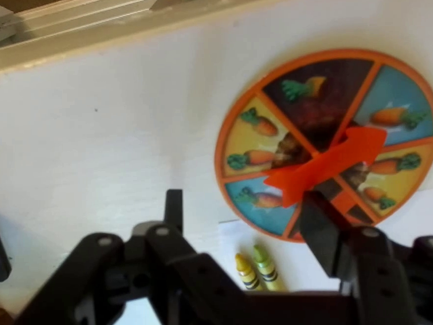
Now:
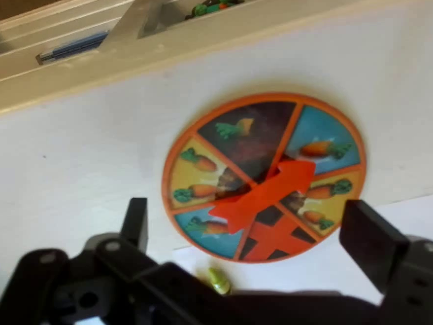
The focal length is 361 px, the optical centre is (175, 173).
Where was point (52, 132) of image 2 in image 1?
[108, 84]
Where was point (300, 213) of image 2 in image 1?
[361, 189]
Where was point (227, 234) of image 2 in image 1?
[279, 207]
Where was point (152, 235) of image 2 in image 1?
[198, 205]
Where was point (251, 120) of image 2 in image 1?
[322, 78]
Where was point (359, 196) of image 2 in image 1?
[427, 173]
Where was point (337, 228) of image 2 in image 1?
[398, 209]
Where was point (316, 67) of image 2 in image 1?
[401, 22]
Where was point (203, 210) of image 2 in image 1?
[257, 180]
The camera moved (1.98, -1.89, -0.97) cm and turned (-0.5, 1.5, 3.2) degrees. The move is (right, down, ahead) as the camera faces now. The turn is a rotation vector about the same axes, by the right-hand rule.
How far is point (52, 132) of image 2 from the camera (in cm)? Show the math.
In image 1: (108, 84)
Lens distortion: small
Corrected for the turn = (108, 84) rotated by (0.5, -1.5, -3.2) degrees = (93, 84)
Shift in y = 84 - 132 = -48 px
Pixels from centre = 84 - 173 = -89 px
Depth = (focal length * move down - pixels from centre * move ahead) / shift = (361 * (-1.89) - (-89) * (-0.97)) / (-48) = (-682.29 - 86.33) / (-48) = -768.62 / (-48) = 16.0 cm
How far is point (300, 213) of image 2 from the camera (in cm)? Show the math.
In image 1: (361, 189)
Lens distortion: small
Corrected for the turn = (361, 189) rotated by (0.5, -1.5, -3.2) degrees = (350, 176)
Shift in x = 350 - 300 = 50 px
Pixels from centre = 350 - 175 = 175 px
Depth = (focal length * move right - pixels from centre * move ahead) / shift = (361 * 1.98 - 175 * (-0.97)) / 50 = (714.78 - (-169.75)) / 50 = 884.53 / 50 = 17.7 cm
